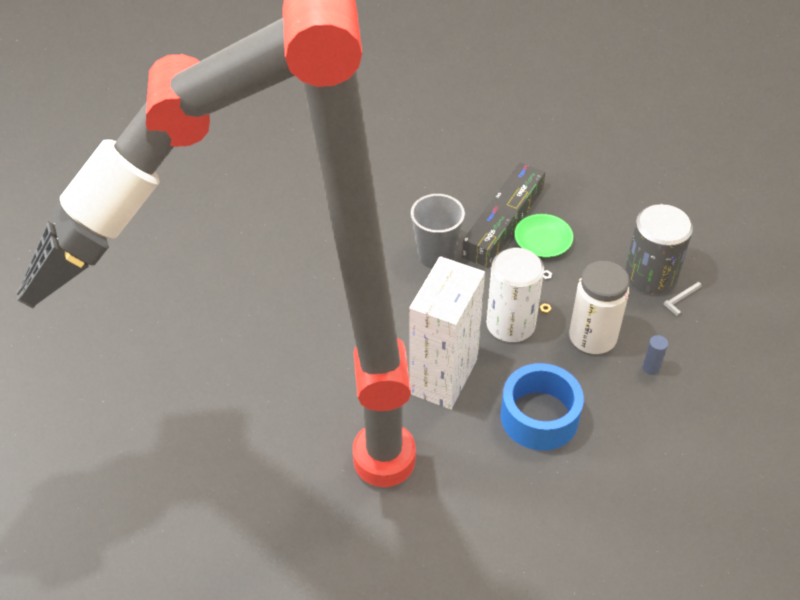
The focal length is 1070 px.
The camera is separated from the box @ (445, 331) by one hundred twenty-four centimetres.
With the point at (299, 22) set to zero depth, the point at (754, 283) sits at seventy-one centimetres.
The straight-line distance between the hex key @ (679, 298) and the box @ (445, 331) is forty centimetres.
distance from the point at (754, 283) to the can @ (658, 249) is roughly eighteen centimetres
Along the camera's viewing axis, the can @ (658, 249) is one hundred forty-one centimetres out.
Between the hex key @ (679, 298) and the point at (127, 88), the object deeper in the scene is the point at (127, 88).
